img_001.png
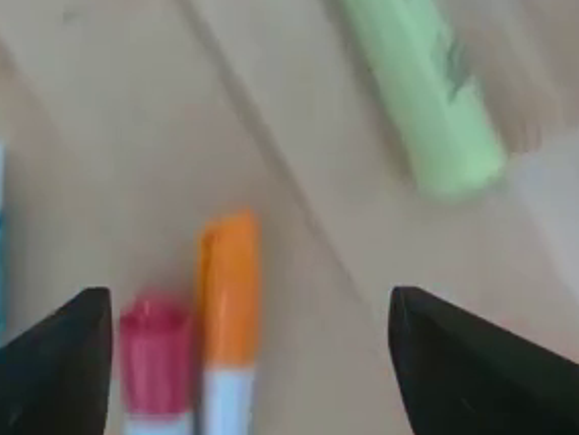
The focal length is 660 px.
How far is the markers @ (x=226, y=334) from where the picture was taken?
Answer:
15.3cm
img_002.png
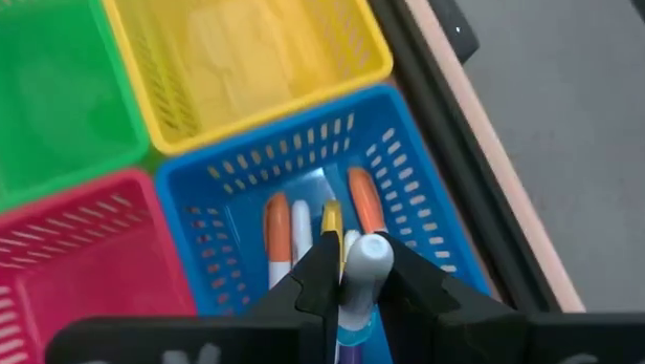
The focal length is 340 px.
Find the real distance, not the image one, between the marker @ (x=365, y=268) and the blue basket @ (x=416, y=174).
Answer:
8.9cm
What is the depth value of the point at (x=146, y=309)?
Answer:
18.4cm
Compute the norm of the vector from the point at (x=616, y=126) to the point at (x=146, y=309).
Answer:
150.1cm
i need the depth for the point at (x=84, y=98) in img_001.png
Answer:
15.1cm
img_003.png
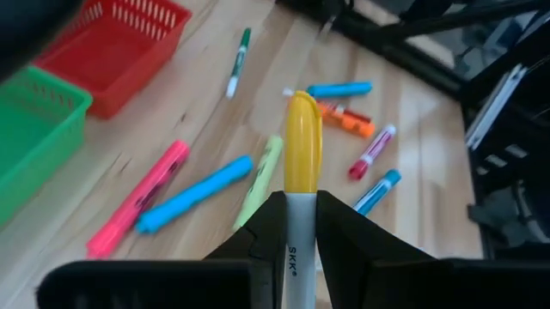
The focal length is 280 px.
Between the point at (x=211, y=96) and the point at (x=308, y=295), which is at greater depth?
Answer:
the point at (x=211, y=96)
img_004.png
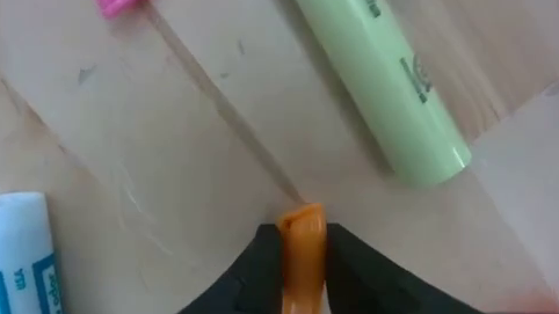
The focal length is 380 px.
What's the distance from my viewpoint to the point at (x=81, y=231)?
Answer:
10.0cm
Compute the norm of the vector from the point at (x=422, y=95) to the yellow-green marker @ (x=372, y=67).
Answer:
1.4cm
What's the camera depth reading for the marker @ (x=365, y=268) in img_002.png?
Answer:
8.0cm
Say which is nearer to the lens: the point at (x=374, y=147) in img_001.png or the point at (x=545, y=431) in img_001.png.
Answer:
the point at (x=545, y=431) in img_001.png
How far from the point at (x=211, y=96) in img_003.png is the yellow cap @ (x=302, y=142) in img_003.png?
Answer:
25.7cm
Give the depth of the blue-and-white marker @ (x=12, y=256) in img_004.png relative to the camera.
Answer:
9.2cm
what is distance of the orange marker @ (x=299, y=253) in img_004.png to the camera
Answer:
9.4cm
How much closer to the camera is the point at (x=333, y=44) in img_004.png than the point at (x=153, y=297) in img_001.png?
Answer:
7.5cm
